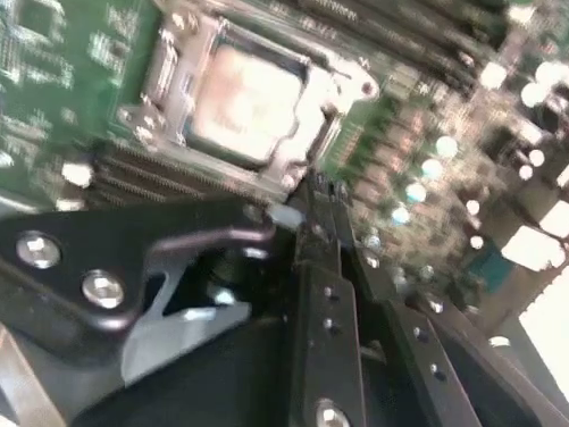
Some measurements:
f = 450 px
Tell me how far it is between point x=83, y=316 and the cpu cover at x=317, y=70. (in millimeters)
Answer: 154mm
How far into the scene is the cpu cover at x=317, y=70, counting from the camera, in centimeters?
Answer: 19.1cm
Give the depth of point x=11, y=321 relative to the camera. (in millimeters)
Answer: 66mm
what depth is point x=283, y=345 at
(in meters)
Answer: 0.079m
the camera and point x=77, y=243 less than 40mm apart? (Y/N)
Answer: N
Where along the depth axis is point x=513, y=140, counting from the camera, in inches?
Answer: 8.2in
